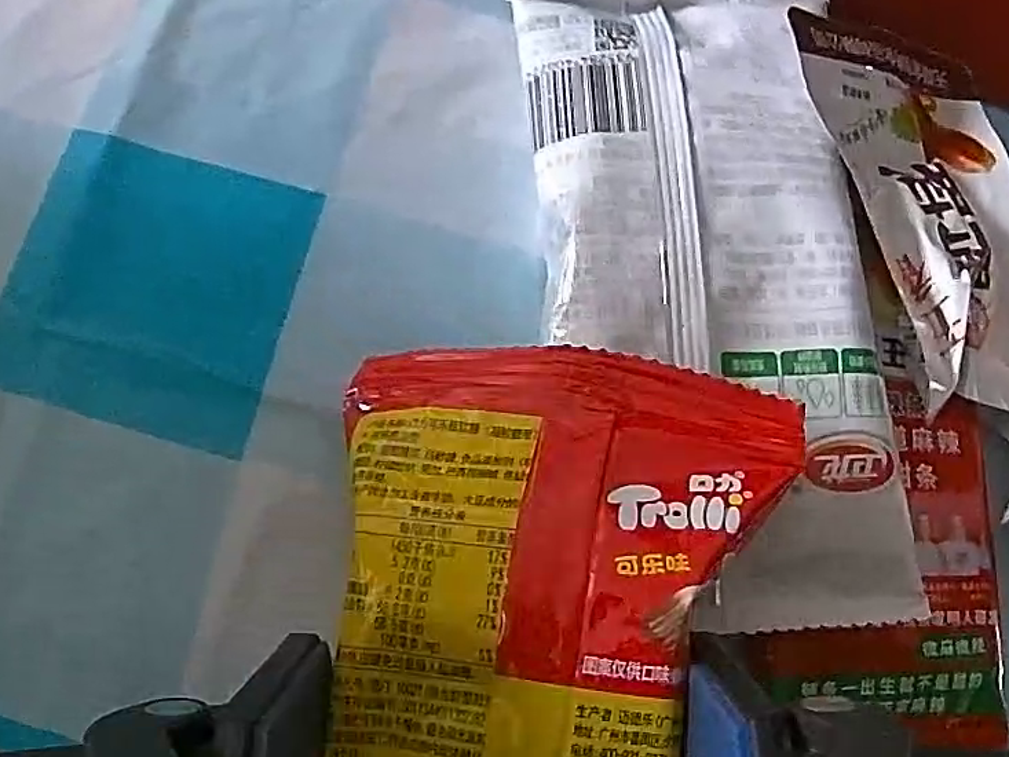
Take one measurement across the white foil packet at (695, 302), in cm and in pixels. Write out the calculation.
Actual span ≈ 5.9 cm
Edge pixels: (547, 328), (860, 275)
Apparent span = √((860 − 547)² + (328 − 275)²) = 317 px
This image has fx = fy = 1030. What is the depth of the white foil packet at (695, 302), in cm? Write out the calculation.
Distance from the camera = focal length × actual span ÷ apparent span = 1030 × 5.9 ÷ 317 = 19.2 cm
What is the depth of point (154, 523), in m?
0.174
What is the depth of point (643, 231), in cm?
18.4
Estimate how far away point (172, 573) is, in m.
0.173
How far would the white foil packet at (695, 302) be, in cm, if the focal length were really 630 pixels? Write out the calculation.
Distance from the camera = focal length × actual span ÷ apparent span = 630 × 5.9 ÷ 317 = 11.7 cm
